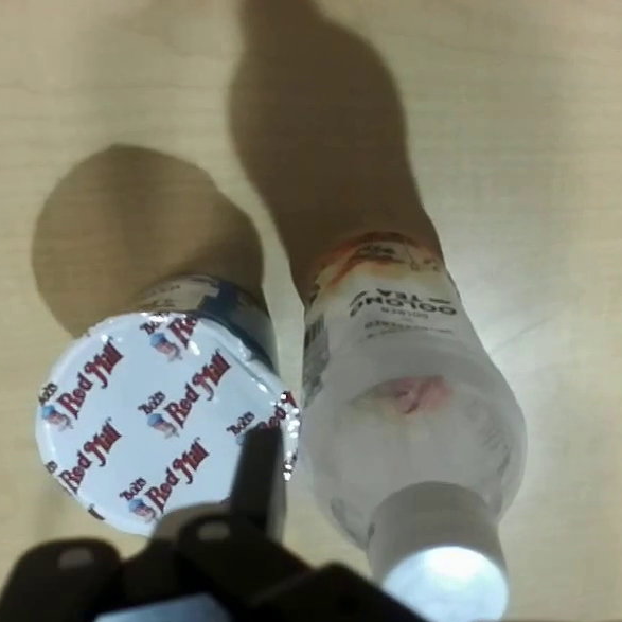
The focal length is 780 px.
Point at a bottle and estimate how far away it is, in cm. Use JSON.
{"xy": [412, 432], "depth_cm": 19.6}
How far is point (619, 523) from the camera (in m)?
0.424
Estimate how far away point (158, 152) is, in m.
0.329
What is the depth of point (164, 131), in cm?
32.6
